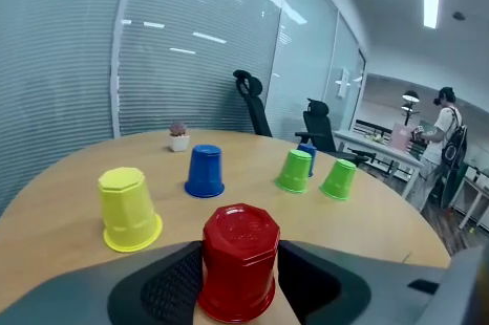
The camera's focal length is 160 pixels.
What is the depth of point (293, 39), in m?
1.16
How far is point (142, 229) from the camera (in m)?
0.15
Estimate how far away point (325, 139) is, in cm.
145.6
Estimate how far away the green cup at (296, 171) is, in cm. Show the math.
True size ≈ 6.0 cm
Endpoints: (282, 167), (310, 175)
Size in the image = √((310 - 282)² + (175 - 167)²) = 29 px
Depth = focal length · true size / size in the image = 160 · 6.0 / 29 = 33.1 cm
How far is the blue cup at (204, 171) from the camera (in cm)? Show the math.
True size ≈ 5.5 cm
Endpoints: (189, 171), (221, 171)
Size in the image = 221 - 189 = 32 px
Depth = focal length · true size / size in the image = 160 · 5.5 / 32 = 27.5 cm
